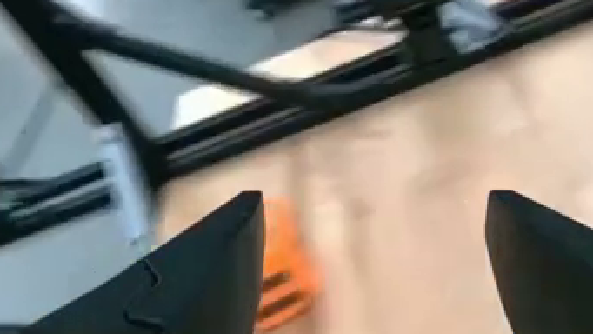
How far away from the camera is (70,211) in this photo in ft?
2.406

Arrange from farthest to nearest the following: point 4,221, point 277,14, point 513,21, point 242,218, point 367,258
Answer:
point 277,14 → point 4,221 → point 513,21 → point 367,258 → point 242,218

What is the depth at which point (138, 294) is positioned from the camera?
0.067 metres

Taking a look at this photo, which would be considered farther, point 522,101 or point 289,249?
point 522,101

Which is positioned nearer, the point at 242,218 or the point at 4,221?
the point at 242,218

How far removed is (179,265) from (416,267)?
16.60 inches

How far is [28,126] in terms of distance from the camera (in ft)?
9.686

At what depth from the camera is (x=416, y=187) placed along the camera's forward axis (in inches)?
20.94

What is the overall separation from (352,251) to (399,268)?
0.050 metres

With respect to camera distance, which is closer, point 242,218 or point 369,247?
point 242,218

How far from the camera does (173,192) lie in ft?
2.249

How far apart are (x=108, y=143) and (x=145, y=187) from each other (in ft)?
0.252

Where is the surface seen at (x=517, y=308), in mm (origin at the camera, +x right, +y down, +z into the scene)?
(36, 23, 93)

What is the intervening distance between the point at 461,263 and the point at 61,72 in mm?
438

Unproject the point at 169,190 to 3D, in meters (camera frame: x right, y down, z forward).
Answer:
(-0.153, 0.027, 0.692)

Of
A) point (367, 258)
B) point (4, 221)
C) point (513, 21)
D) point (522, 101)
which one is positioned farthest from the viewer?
point (4, 221)

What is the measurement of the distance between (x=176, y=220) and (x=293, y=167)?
145 millimetres

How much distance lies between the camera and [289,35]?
7.933 feet

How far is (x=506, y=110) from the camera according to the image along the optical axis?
0.548m

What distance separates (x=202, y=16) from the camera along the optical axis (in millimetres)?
2913

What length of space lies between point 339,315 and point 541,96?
0.947ft

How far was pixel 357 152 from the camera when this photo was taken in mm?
598

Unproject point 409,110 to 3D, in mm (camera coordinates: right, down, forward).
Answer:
(124, -62, 608)
